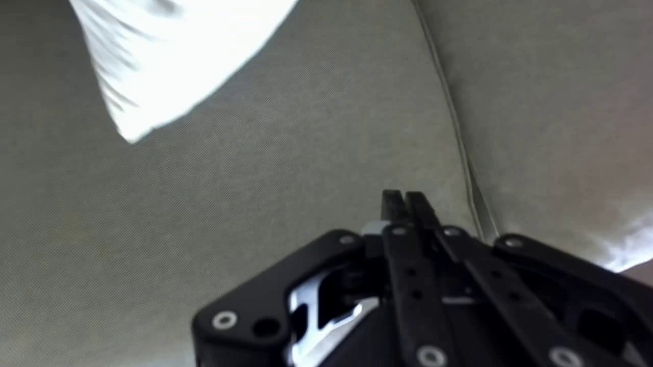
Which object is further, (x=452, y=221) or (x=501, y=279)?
(x=452, y=221)

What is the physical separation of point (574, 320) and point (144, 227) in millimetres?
286

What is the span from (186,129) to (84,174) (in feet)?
0.272

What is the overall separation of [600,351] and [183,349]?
0.266 ft

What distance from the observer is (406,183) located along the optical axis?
365 mm

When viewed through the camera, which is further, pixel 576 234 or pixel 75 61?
pixel 576 234

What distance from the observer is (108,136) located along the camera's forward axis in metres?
0.300

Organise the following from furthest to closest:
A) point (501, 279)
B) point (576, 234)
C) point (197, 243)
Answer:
point (576, 234) → point (197, 243) → point (501, 279)

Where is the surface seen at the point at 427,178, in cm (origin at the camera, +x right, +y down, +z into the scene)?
(9.8, -0.6, 37.3)

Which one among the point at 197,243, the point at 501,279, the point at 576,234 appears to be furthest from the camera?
the point at 576,234

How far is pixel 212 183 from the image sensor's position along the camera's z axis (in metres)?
0.314

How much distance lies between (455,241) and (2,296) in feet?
1.020

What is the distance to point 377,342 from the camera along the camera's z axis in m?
0.082

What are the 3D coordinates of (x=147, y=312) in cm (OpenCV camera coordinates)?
(-13.8, 9.8, 28.5)

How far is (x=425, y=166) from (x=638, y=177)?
0.225 metres

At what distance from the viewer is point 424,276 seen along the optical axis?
9.6cm

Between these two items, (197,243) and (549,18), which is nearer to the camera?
(197,243)

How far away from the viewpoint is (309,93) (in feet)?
1.157

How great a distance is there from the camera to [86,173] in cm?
29.0

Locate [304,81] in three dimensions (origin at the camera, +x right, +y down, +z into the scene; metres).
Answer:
(-0.023, -0.097, 0.354)

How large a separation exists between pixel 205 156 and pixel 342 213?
0.421ft

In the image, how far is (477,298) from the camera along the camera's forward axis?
97mm

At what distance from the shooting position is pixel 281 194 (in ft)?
1.073
